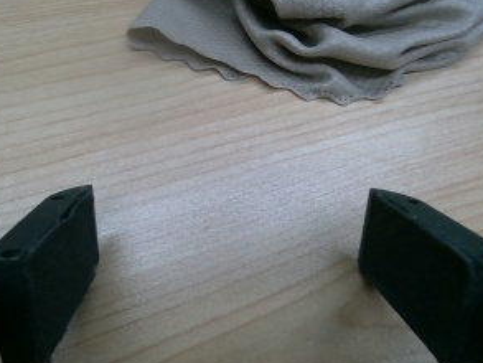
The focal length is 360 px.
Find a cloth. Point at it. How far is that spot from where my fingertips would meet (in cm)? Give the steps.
Where the fingertips would meet: pixel (225, 212), depth ≈ 11.4 cm
Cloth: pixel (330, 33), depth ≈ 12.7 cm
Forward = object depth - fingertip depth = 12.7 - 11.4 = 1.3 cm
Right of the fingertips ≈ 3.9 cm
Down from the fingertips ≈ -6.3 cm
Total distance = sqrt(forward^2 + right^2 + down^2) = sqrt(1.3^2 + 3.9^2 + (-6.3)^2) = 7.5 cm
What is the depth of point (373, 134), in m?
0.124
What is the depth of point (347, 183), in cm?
11.4
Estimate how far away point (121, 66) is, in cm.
14.0
